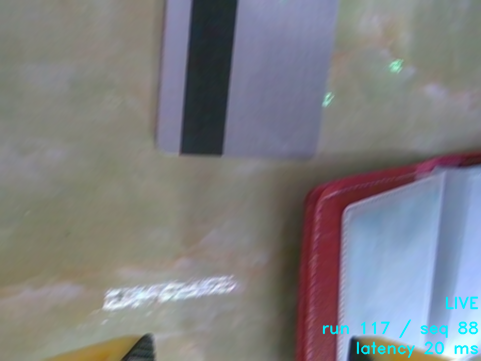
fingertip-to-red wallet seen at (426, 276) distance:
100 millimetres
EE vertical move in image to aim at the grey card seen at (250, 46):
Up
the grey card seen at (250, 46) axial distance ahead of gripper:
48 millimetres
